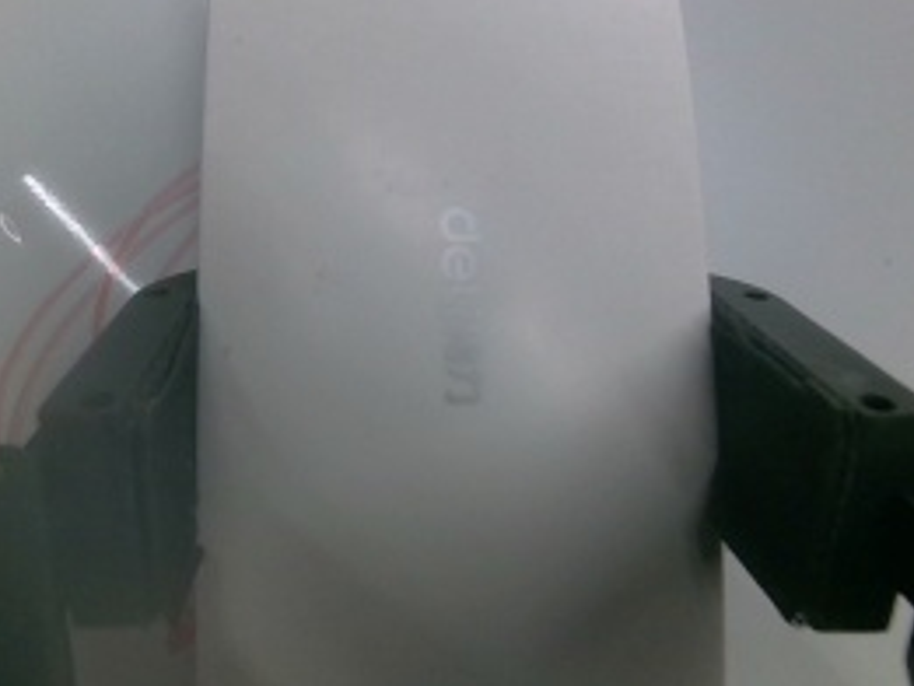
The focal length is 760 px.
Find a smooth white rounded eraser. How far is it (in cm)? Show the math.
Location: (457, 386)
Edges: (201, 276), (705, 276)
Size in the image = 705 − 201 = 504 px
True size ≈ 5.8 cm
Depth = focal length × true size / size in the image = 760 × 5.8 / 504 = 8.7 cm
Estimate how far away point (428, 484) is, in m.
0.081
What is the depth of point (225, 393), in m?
0.084
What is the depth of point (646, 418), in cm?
8.5
